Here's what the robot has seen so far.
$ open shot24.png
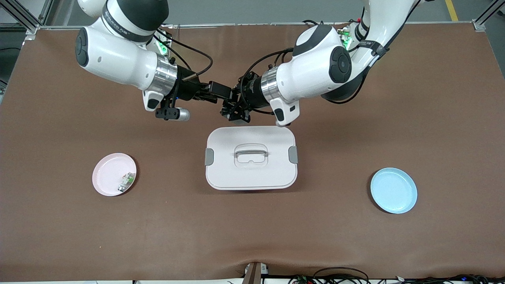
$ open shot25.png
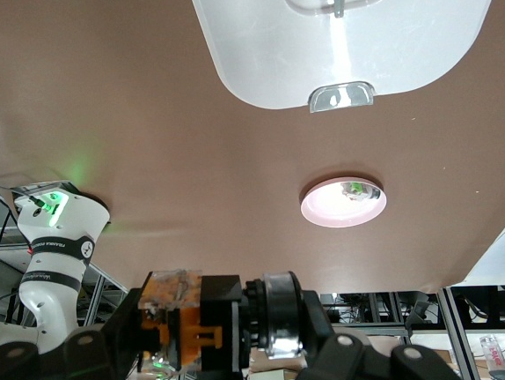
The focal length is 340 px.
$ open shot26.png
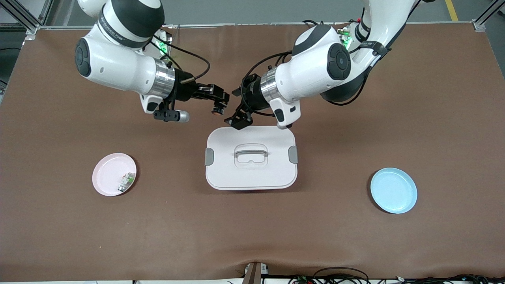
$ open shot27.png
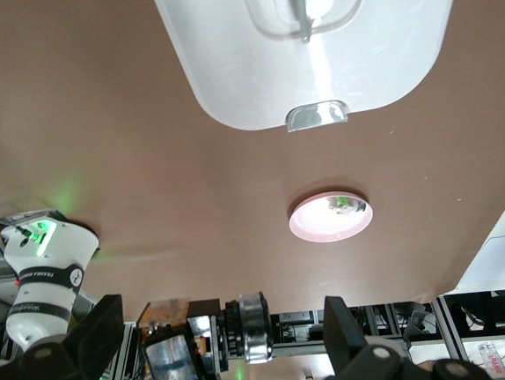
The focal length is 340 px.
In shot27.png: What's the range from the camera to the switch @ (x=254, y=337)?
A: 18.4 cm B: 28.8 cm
B
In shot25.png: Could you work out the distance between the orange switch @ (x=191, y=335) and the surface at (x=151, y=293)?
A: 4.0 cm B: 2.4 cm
B
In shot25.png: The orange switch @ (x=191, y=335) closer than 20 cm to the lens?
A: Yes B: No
A
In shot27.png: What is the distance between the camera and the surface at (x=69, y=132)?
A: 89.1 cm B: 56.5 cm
B
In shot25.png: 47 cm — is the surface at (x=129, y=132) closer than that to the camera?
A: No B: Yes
A
